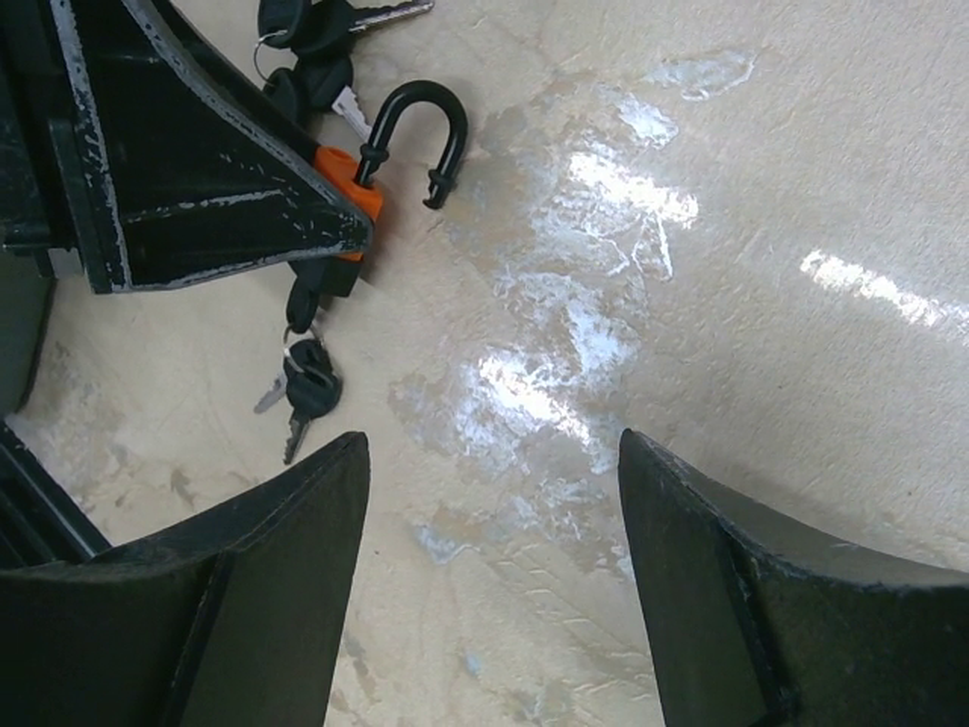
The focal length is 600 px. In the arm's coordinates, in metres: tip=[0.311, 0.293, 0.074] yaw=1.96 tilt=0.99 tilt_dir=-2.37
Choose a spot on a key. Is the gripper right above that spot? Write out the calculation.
Key: pixel (335, 23)
Going straight down, the gripper lands at: (579, 428)
Gap right in the picture: about -0.094 m
Gap up in the picture: about 0.155 m
Picture right, in the arm's axes = (cos(yaw), sin(yaw)) = (cos(1.96), sin(1.96)) = (-0.379, 0.925)
Picture up, in the arm's axes = (-sin(yaw), cos(yaw)) = (-0.925, -0.379)
Move = gap right * picture right + gap up * picture up = -0.094 * (-0.379, 0.925) + 0.155 * (-0.925, -0.379) = (-0.108, -0.146) m
New position = tip + move = (0.311, 0.293) + (-0.108, -0.146) = (0.203, 0.147) m
Length of the move = sqrt((-0.108)^2 + (-0.146)^2) = 0.182 m
Lined up (within 0.02 m)? 0.182 >= 0.02, so no
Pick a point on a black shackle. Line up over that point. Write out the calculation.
Black shackle: pixel (415, 91)
Going straight down, the gripper lands at: (579, 428)
Gap right in the picture: about -0.051 m
Gap up in the picture: about 0.116 m
Picture right, in the arm's axes = (cos(yaw), sin(yaw)) = (cos(1.96), sin(1.96)) = (-0.379, 0.925)
Picture up, in the arm's axes = (-sin(yaw), cos(yaw)) = (-0.925, -0.379)
Move = gap right * picture right + gap up * picture up = -0.051 * (-0.379, 0.925) + 0.116 * (-0.925, -0.379) = (-0.088, -0.091) m
New position = tip + move = (0.311, 0.293) + (-0.088, -0.091) = (0.223, 0.202) m
Length of the move = sqrt((-0.088)^2 + (-0.091)^2) = 0.127 m
Lined up already (within 0.02 m)? 0.127 >= 0.02, so no
